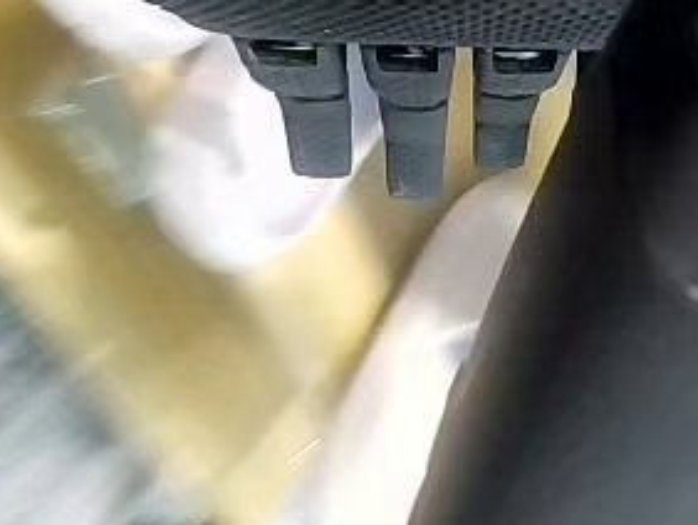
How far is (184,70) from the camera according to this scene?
274 millimetres

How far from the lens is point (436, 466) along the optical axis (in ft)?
0.248

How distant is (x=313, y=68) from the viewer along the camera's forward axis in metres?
0.140

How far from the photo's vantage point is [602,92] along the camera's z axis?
0.057 metres

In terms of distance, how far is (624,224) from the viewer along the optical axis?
5.2cm

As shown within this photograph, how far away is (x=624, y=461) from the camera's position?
2.24 inches

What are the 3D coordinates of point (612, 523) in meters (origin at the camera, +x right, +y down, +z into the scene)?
(0.021, 0.021, 0.060)

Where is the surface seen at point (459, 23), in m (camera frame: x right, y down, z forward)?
(0.012, -0.027, 0.081)

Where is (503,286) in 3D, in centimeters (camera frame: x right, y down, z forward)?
(1.4, 0.2, 6.7)

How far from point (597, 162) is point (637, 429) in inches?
0.81

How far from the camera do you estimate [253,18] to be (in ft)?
0.282

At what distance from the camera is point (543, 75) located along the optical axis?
0.130 m

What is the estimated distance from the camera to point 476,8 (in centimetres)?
7.2
